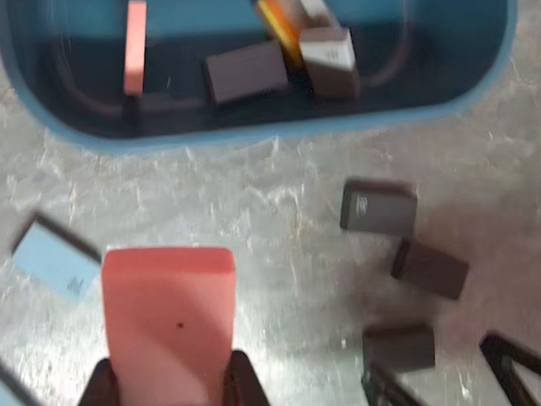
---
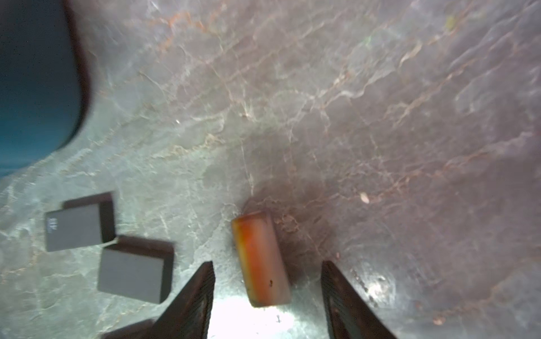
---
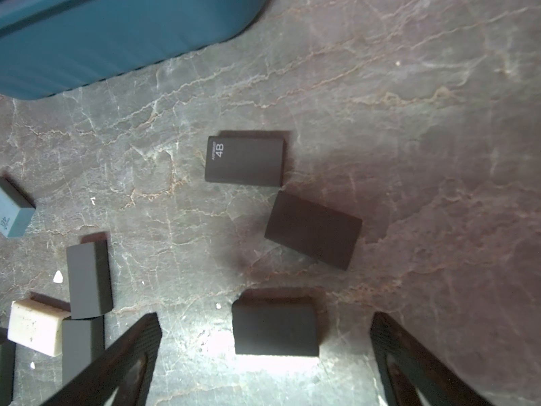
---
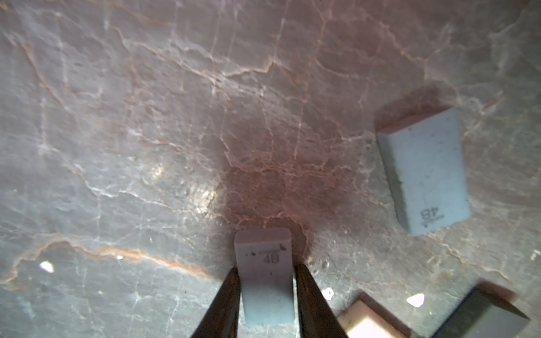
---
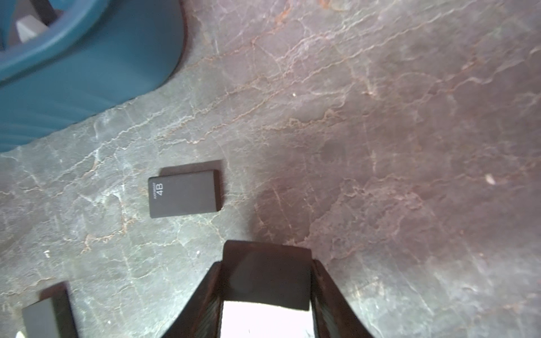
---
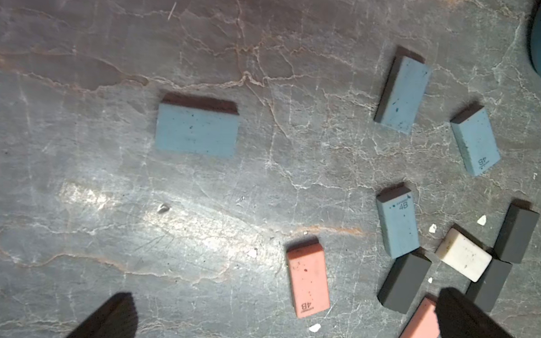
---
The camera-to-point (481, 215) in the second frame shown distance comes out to ninety-four millimetres.
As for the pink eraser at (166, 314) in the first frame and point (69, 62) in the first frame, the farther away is point (69, 62) in the first frame.
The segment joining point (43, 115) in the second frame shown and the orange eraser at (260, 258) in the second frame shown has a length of one hundred fifty-two millimetres.
